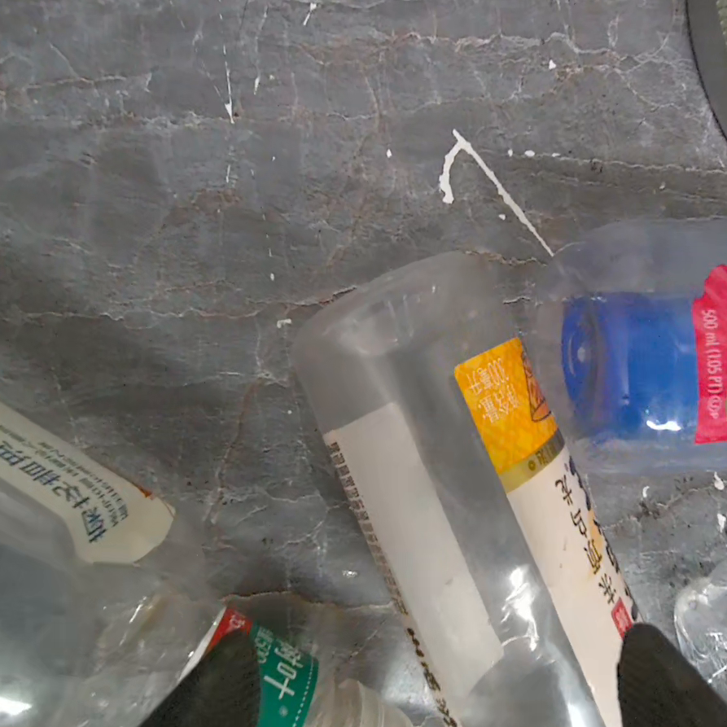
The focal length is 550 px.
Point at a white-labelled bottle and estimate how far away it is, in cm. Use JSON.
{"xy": [466, 494], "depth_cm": 12.4}
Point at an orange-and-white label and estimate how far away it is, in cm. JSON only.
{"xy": [548, 494], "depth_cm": 12.9}
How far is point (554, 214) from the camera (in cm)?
19.5
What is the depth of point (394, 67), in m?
0.191
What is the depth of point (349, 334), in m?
0.130
